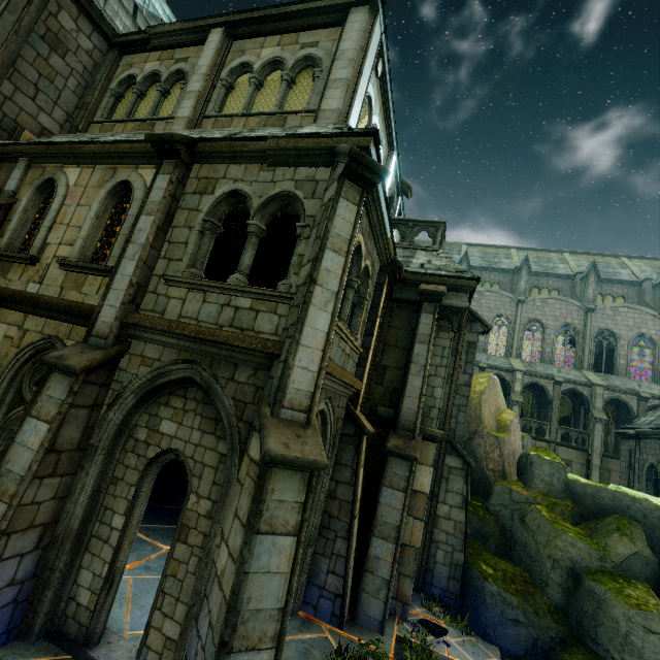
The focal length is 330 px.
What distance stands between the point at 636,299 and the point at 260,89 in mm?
42541

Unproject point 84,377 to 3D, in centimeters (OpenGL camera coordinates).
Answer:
(-372, -73, -500)

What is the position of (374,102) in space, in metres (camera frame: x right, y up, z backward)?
(1.30, 6.61, -9.59)

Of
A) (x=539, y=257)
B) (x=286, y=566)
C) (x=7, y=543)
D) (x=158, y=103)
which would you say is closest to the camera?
(x=286, y=566)

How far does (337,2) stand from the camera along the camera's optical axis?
8.20 metres

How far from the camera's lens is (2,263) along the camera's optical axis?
7.24m

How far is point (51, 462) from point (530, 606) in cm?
1037

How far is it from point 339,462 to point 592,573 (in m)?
6.43

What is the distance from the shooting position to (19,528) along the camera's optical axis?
14.9 ft

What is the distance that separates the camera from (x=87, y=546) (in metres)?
5.12

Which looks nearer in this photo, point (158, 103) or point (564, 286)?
point (158, 103)

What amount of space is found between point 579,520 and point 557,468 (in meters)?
1.39

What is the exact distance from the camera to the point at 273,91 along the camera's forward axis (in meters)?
10.3

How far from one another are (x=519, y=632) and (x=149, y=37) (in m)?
19.1

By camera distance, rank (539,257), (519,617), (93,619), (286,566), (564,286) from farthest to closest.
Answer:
(539,257) → (564,286) → (519,617) → (93,619) → (286,566)

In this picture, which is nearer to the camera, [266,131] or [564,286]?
[266,131]

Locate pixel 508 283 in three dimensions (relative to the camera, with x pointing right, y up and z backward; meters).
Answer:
(20.79, 5.45, -38.34)

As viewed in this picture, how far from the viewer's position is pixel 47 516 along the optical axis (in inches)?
192

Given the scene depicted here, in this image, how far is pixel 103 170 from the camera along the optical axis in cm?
718

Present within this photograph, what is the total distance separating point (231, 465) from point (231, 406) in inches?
31.8

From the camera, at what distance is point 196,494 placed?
4895 mm

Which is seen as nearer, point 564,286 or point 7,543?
point 7,543

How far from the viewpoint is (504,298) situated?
34781 mm
